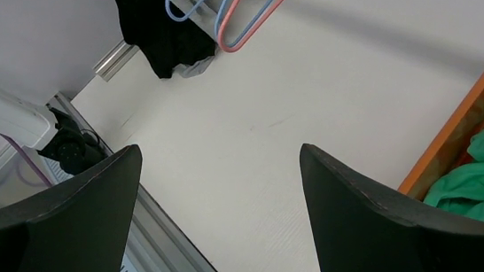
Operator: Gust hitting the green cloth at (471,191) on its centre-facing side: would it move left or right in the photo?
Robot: right
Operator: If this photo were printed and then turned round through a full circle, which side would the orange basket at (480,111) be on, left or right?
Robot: right
